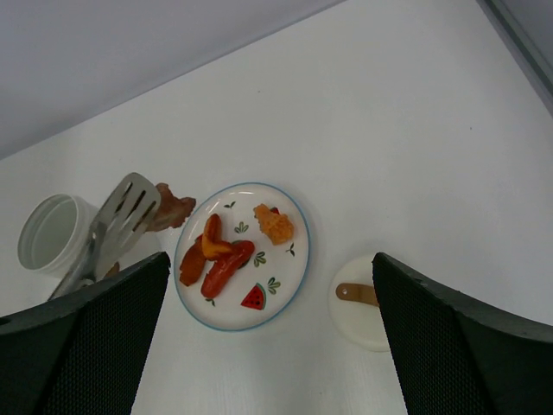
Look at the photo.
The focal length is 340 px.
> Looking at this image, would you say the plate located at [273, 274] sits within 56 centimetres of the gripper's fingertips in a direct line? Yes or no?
yes
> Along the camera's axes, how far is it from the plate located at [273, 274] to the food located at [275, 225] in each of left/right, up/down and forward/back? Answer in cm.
0.2 centimetres right, then 6.4 centimetres up, then 0.2 centimetres back
